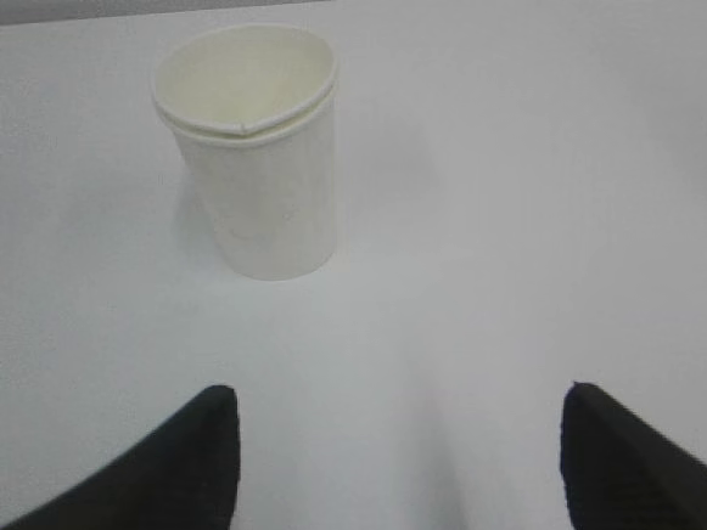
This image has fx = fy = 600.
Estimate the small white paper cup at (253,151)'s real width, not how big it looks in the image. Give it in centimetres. 5.7
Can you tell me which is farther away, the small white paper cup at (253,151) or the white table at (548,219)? white table
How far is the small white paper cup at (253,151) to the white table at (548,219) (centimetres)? 15.3
